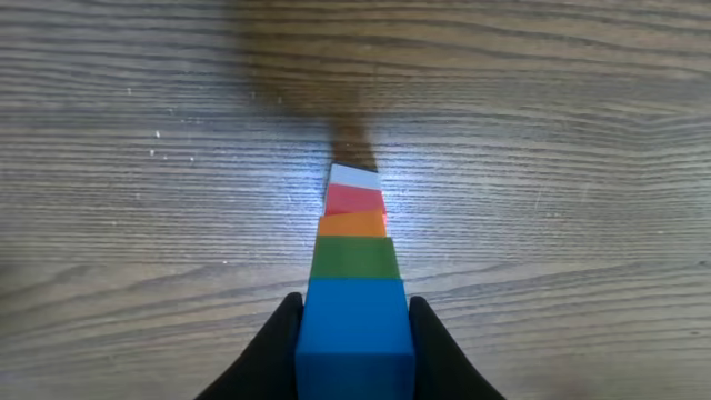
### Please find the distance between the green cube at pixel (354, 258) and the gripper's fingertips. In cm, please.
Something like 1.7 centimeters.

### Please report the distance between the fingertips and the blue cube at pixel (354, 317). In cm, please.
The gap is 1.6 centimeters.

